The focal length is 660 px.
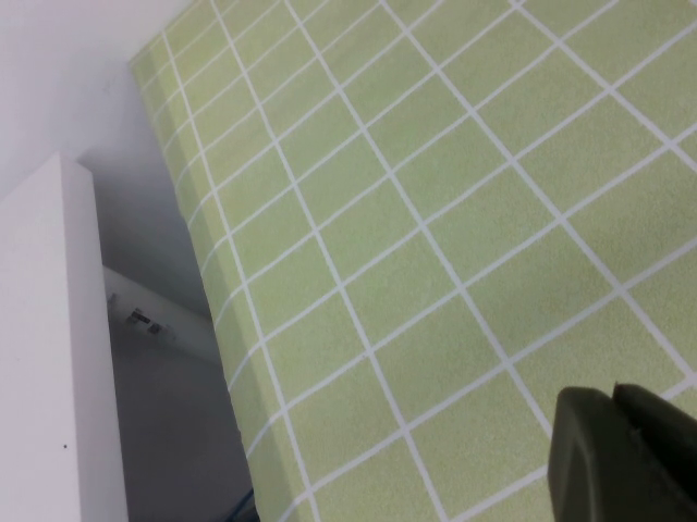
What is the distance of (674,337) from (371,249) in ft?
0.482

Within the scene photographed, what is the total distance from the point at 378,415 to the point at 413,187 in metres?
0.121

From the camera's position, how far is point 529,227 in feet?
0.972

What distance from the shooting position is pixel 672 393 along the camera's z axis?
0.235 metres

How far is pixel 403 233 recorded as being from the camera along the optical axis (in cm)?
33.3

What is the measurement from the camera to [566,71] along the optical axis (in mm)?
323

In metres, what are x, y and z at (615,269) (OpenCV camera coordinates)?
(0.106, 0.001, 0.267)

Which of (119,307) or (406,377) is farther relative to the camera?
(119,307)

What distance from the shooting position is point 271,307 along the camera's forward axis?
358 mm

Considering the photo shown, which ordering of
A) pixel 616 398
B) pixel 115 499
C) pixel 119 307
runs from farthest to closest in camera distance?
1. pixel 119 307
2. pixel 115 499
3. pixel 616 398

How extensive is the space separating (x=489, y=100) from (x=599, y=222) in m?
0.096

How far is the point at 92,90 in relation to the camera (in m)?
0.574

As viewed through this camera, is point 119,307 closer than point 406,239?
No

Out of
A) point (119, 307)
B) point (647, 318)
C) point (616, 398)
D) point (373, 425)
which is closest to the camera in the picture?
point (616, 398)

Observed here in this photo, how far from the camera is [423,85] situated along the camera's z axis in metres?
0.371

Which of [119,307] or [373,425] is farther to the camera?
[119,307]

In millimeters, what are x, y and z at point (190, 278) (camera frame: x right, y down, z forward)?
(-188, 15, 778)

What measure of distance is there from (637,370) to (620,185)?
0.272 feet

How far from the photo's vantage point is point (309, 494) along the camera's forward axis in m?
0.292

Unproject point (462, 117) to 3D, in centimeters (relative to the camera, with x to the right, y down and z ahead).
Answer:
(5.8, -7.8, 34.6)

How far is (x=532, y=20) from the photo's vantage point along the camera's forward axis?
0.348 meters

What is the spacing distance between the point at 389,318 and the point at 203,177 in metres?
0.196

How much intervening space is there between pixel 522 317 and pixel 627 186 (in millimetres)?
71
